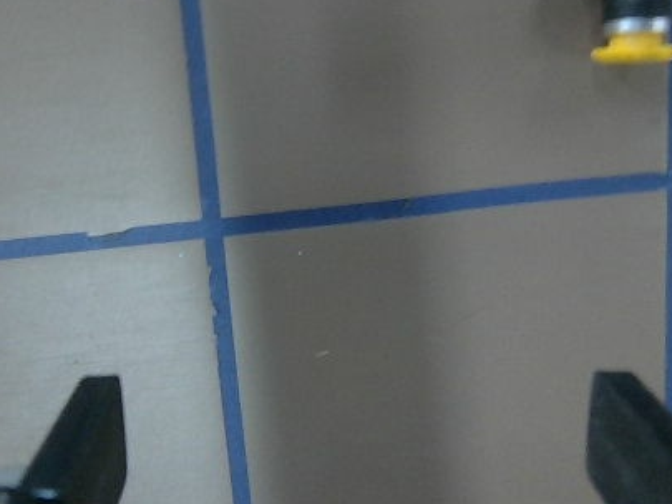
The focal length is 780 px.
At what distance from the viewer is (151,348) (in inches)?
15.84

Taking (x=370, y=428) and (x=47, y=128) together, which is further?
(x=370, y=428)

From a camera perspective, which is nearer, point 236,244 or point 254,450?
point 236,244

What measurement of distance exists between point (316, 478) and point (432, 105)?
0.686ft

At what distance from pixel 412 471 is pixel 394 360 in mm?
65

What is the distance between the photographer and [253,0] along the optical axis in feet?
1.186

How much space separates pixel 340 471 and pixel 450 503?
0.064 metres

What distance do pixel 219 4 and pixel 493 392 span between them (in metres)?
0.246

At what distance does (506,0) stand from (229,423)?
0.258 meters

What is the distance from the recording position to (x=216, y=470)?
1.388ft

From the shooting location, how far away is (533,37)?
37.9 centimetres

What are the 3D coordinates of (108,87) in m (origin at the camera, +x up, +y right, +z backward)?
(0.080, -0.110, -0.366)

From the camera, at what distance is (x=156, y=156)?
37.7 cm

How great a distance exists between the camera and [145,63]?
0.365m

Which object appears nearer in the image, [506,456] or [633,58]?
[633,58]

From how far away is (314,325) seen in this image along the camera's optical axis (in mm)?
407

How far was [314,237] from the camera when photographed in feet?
1.294

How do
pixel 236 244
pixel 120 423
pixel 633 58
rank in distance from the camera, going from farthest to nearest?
pixel 236 244 > pixel 633 58 > pixel 120 423

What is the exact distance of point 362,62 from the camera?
0.374m

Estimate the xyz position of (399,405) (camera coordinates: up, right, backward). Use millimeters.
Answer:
(-82, 33, -422)

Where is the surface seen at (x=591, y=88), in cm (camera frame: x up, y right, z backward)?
(8.1, 12.7, -38.8)

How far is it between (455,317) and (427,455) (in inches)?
3.12

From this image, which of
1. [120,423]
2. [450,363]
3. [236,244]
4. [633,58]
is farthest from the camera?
[450,363]
